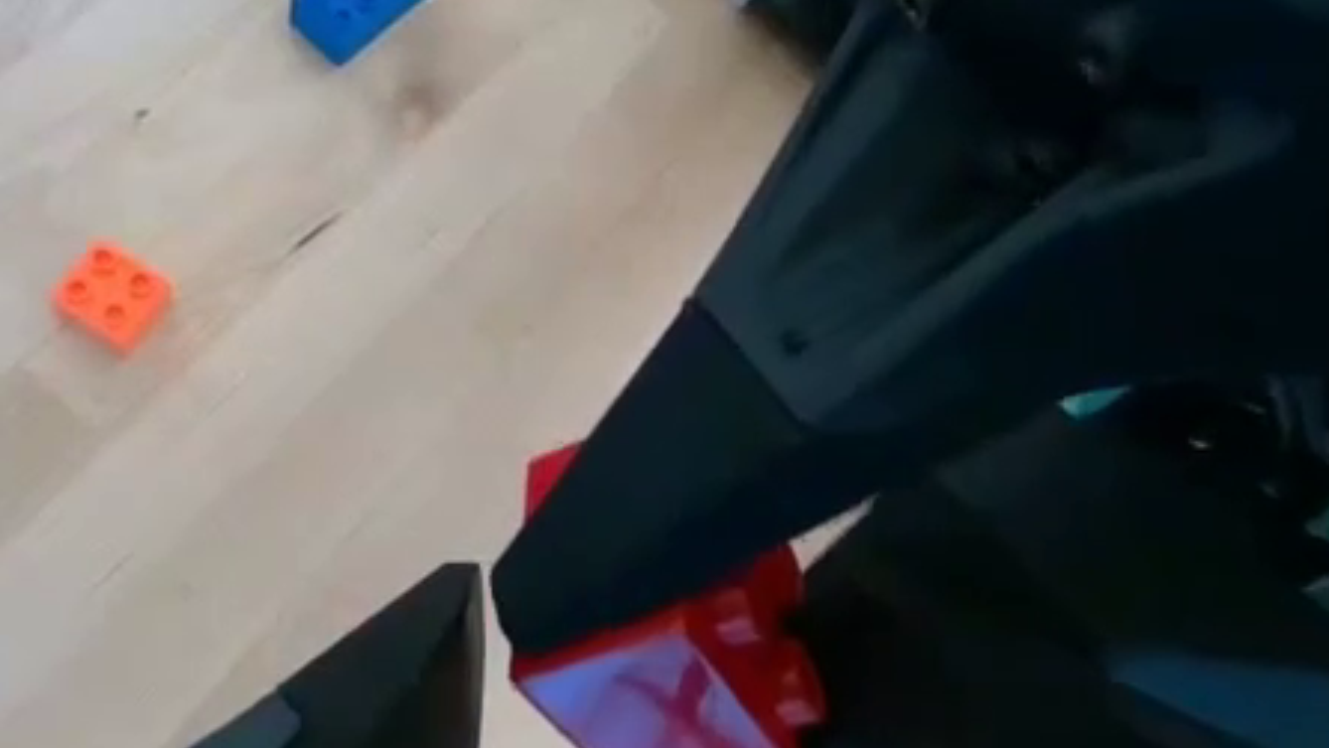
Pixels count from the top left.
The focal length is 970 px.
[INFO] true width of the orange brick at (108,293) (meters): 0.037
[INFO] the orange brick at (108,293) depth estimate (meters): 0.377
